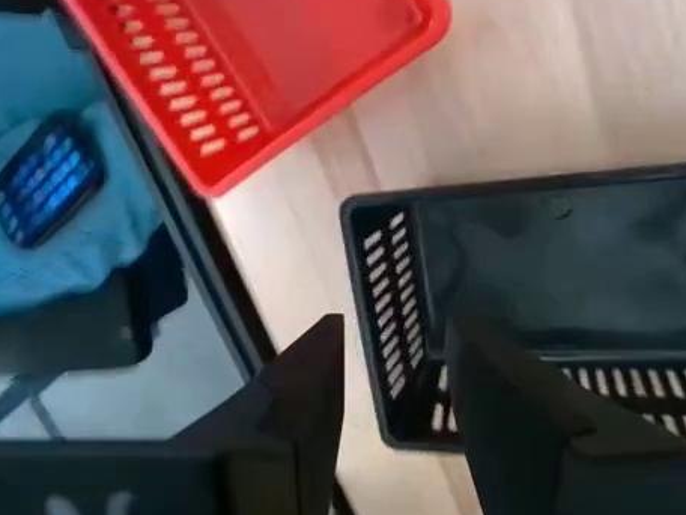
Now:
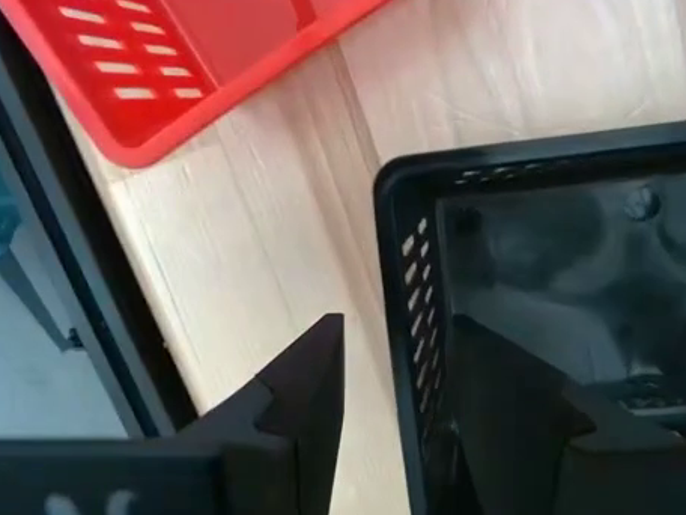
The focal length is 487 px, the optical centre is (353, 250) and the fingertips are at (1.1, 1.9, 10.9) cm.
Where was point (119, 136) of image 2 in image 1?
[204, 179]
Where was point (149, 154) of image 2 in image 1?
[223, 189]
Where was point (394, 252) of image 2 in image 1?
[356, 255]
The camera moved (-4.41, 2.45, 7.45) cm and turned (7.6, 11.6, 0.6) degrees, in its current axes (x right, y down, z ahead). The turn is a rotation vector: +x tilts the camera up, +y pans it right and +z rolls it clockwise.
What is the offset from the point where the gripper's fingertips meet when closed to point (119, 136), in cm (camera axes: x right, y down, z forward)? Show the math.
Same point in image 1: (204, 179)
Lens distortion: small
With the camera's turn undone = (204, 179) rotated by (-7.6, -11.6, -0.6) degrees = (89, 243)
Disparity in y = 243 - 136 = 107 px
Pixels from centre = 243 - 250 = -7 px
Depth = (focal length × move down - pixels from centre × move ahead) / disparity = (487 × 2.45 - (-7) × 7.45) / 107 = (1193.15 - (-52.15)) / 107 = 1245.3 / 107 = 11.6 cm
Right of the camera = (x - centre x) × depth / focal length = (119 - 353) × 11.6 / 487 = -5.6 cm
Down from the camera = (y - centre y) × depth / focal length = (136 - 250) × 11.6 / 487 = -2.7 cm
Offset = (right, down, depth) - fingertips = (-5.6, -2.7, 11.6) - (1.1, 1.9, 10.9) = (-6.7, -4.6, 0.7) cm
Between the fingers? no
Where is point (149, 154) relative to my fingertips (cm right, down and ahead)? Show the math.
Same point in image 1: (223, 189)
Lens distortion: small
With the camera's turn undone = (223, 189) rotated by (-7.6, -11.6, -0.6) degrees = (111, 254)
Disparity in y = 254 - 154 = 100 px
Pixels from centre = 254 - 250 = 4 px
Depth = (focal length × move down - pixels from centre × move ahead) / disparity = (487 × 2.45 - 4 × 7.45) / 100 = (1193.15 - 29.8) / 100 = 1163.35 / 100 = 11.6 cm
Right of the camera = (x - centre x) × depth / focal length = (149 - 353) × 11.6 / 487 = -4.9 cm
Down from the camera = (y - centre y) × depth / focal length = (154 - 250) × 11.6 / 487 = -2.3 cm
Offset = (right, down, depth) - fingertips = (-4.9, -2.3, 11.6) - (1.1, 1.9, 10.9) = (-6.0, -4.2, 0.7) cm
Between the fingers? no
